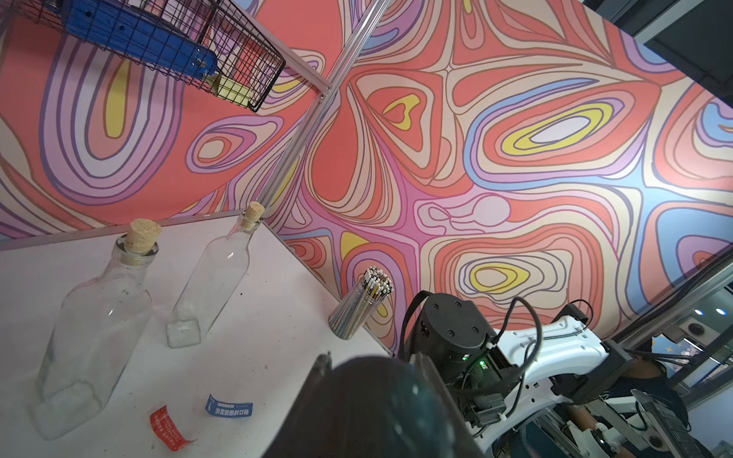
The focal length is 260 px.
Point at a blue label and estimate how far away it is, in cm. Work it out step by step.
Pixel: (220, 409)
Edge pixels: (206, 404), (251, 413)
Span in the image = √((251 − 206)² + (413 − 404)²) = 46 px
True span ≈ 7.0 cm
Distance from the camera = focal length × true span ÷ span in the image = 260 × 7.0 ÷ 46 = 39.6 cm
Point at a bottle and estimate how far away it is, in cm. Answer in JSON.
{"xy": [220, 271], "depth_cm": 38.0}
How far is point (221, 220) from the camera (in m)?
0.729
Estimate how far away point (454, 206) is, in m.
0.726
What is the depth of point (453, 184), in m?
0.718
